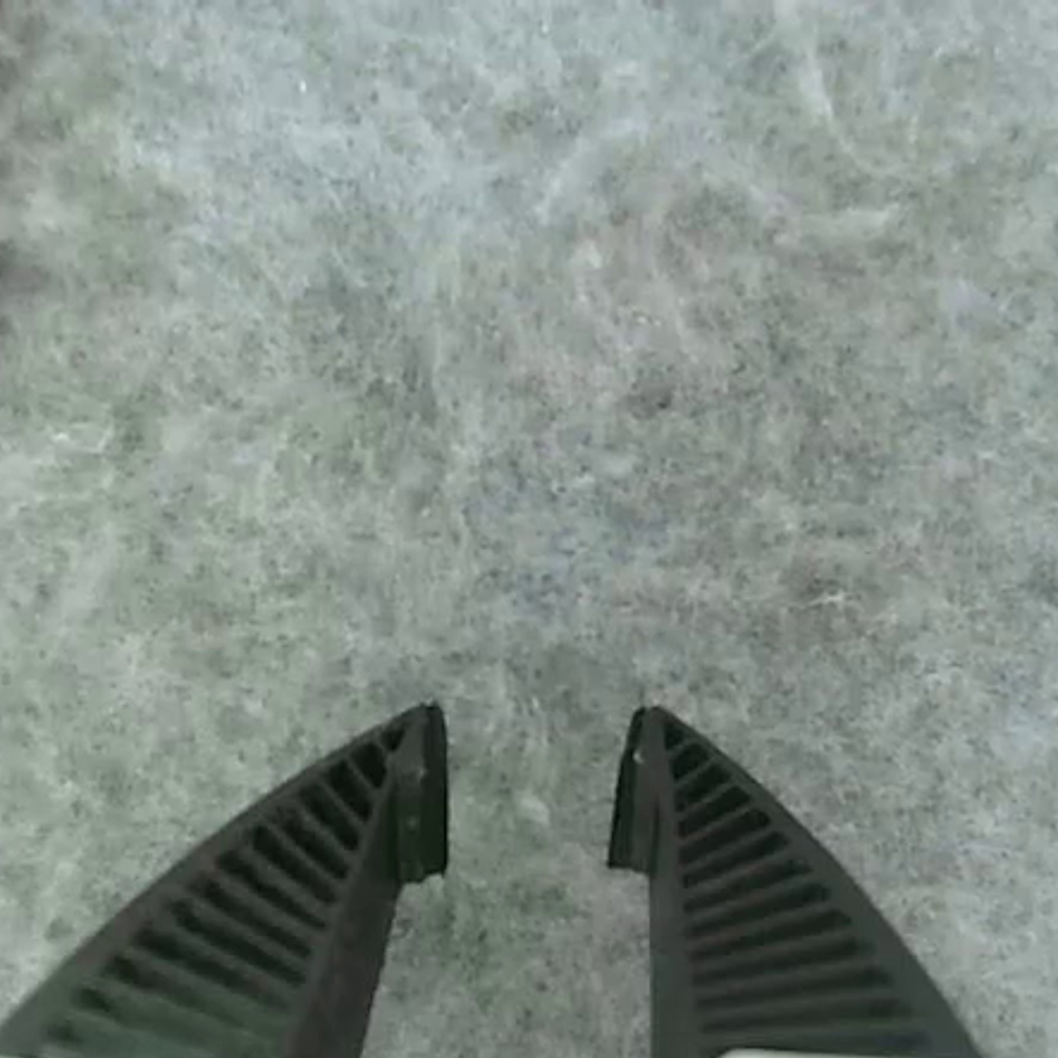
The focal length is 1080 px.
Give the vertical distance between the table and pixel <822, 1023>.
60 millimeters

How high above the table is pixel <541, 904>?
0 millimeters

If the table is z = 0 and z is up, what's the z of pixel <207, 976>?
50 millimeters

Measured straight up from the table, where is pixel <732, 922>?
48 millimeters

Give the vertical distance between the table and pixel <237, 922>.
46 millimeters

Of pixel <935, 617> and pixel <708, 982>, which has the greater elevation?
Pixel <708, 982>

